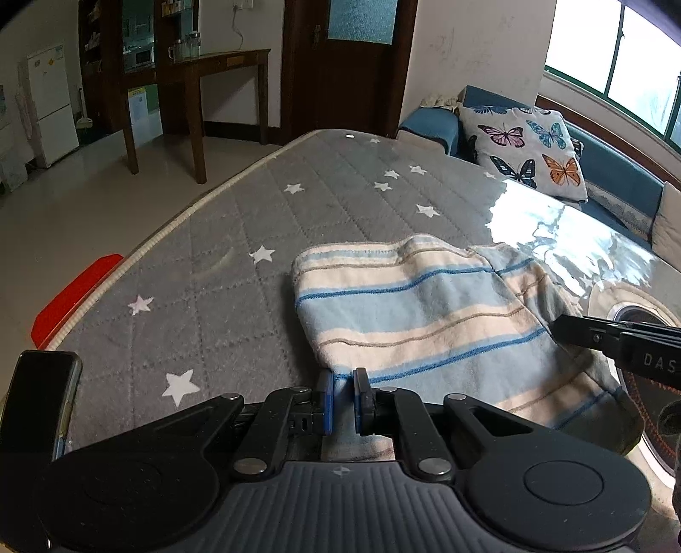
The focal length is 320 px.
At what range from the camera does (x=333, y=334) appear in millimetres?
178

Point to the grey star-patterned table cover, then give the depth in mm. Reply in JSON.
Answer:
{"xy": [255, 238], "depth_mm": 284}

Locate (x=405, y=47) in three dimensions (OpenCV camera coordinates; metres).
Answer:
(0.346, -1.493, 1.417)

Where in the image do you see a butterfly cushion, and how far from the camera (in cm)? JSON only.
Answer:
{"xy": [527, 149], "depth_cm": 115.5}

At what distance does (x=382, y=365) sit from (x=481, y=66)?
1959 millimetres

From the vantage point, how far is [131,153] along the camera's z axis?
5.788 feet

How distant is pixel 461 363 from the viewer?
0.176 m

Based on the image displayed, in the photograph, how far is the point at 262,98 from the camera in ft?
6.395

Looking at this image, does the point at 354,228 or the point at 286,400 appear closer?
the point at 286,400

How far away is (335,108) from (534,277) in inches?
87.77

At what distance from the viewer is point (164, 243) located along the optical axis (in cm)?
27.2

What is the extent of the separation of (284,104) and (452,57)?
4.000 feet

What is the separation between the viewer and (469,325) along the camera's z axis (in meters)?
0.191

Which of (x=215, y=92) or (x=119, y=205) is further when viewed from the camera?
(x=215, y=92)

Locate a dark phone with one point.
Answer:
[34, 408]

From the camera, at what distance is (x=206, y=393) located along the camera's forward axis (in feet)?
0.587

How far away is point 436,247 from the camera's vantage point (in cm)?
23.2

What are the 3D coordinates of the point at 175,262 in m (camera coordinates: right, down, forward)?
(-0.156, -0.032, 0.255)

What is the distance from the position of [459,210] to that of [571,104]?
2.284 metres

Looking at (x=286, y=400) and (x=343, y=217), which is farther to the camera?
(x=343, y=217)
